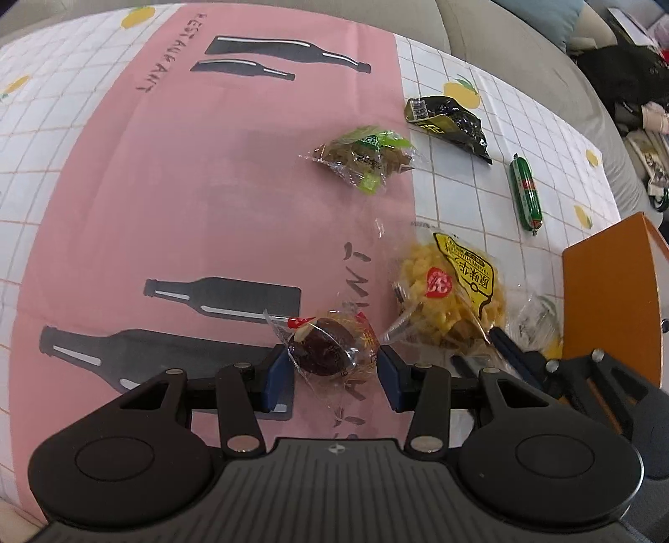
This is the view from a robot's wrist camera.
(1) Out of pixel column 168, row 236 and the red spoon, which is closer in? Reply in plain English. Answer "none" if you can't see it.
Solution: none
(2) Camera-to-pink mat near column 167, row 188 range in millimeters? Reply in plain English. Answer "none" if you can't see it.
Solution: About 189 mm from the camera.
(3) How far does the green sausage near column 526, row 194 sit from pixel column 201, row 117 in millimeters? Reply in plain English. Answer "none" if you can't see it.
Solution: Straight line: 308 mm.
